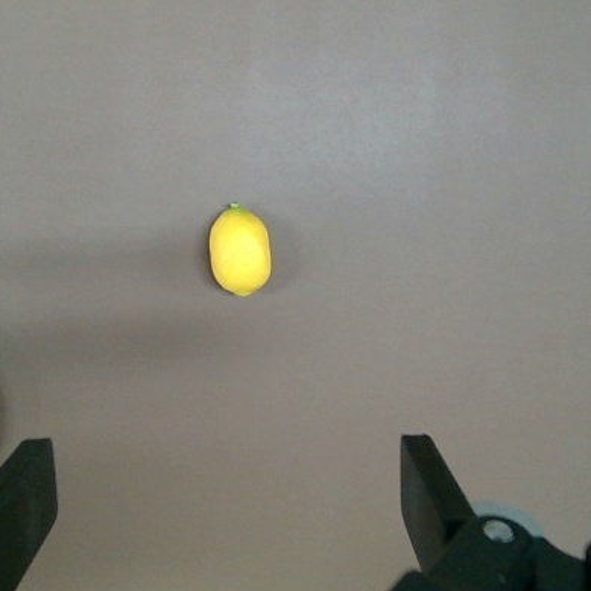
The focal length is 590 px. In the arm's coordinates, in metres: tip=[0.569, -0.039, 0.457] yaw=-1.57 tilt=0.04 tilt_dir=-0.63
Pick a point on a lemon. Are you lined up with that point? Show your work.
Lemon: at (239, 234)
Where the gripper would land: (242, 258)
Offset right in the image ≈ -0.003 m
Offset up in the image ≈ 0.023 m
Image right, in the arm's axes = (cos(yaw), sin(yaw)) = (cos(-1.57), sin(-1.57)) = (0.001, -1.000)
Image up, in the arm's axes = (-sin(yaw), cos(yaw)) = (1.000, 0.001)
Move = offset right * image right + offset up * image up = -0.003 * (0.001, -1.000) + 0.023 * (1.000, 0.001) = (0.023, 0.003) m
New position = tip + move = (0.569, -0.039) + (0.023, 0.003) = (0.592, -0.036) m
Length of the move = sqrt(0.023^2 + 0.003^2) = 0.023 m
Lined up (within 0.02 m)? 0.023 >= 0.02, so no
